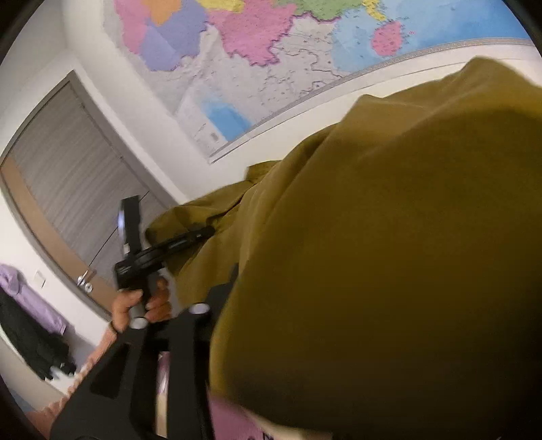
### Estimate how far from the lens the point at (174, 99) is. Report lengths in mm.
345 mm.

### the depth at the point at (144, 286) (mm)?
243 mm.

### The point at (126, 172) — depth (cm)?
93.2 cm.

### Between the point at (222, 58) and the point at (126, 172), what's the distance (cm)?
105.2 cm.

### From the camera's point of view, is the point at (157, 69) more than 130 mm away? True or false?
True.

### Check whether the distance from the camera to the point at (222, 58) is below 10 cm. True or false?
False.

